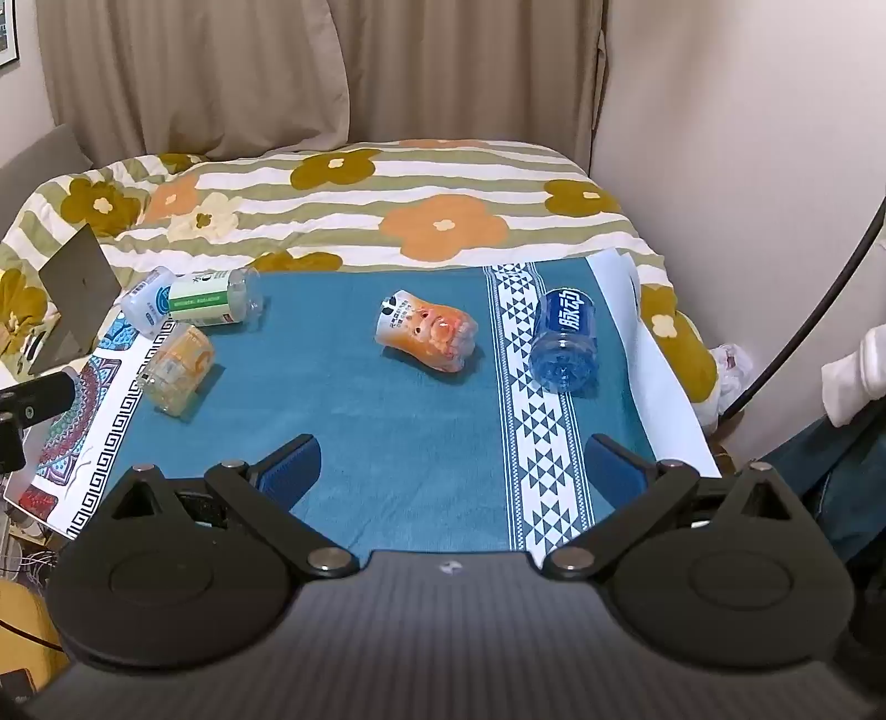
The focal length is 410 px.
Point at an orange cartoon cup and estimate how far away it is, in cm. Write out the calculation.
Position in the image: (428, 331)
Edge pixels: (378, 316), (474, 349)
Span in the image = sqrt((474 - 378)^2 + (349 - 316)^2) = 102 px
True span: about 9.5 cm
Distance from the camera = focal length * true span / span in the image = 410 * 9.5 / 102 = 38.2 cm
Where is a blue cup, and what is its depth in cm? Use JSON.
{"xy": [566, 341], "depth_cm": 35.5}
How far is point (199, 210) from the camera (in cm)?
102.6
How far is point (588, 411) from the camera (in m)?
0.37
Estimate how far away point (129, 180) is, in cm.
110.6
